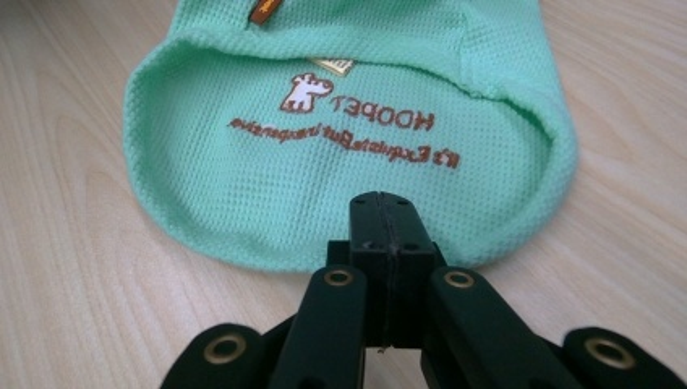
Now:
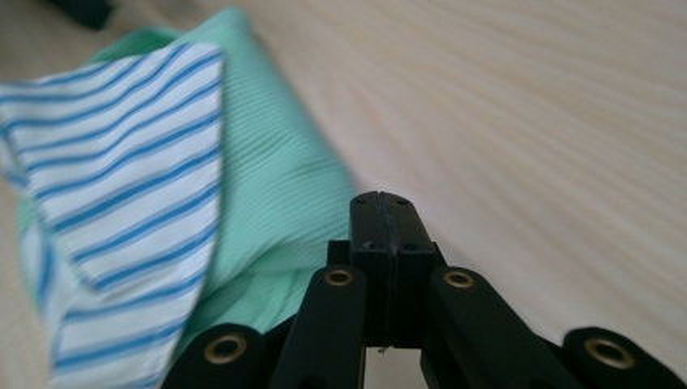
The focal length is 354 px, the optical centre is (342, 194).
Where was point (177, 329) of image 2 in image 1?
hidden
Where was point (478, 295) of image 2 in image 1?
on the gripper
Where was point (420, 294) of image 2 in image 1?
on the gripper
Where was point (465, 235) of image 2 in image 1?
[684, 208]
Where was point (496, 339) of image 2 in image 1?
on the gripper
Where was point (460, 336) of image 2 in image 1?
on the gripper
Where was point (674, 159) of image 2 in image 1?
out of view
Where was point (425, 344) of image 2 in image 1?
on the gripper
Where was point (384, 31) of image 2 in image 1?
out of view
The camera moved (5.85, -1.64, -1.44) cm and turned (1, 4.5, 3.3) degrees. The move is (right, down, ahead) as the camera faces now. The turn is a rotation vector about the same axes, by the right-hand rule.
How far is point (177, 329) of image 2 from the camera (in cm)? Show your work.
In image 1: hidden, so can't triangulate
Estimated depth: about 12.5 cm
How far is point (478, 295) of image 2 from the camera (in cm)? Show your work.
In image 1: it moves with the camera, so can't triangulate
Estimated depth: about 6.3 cm
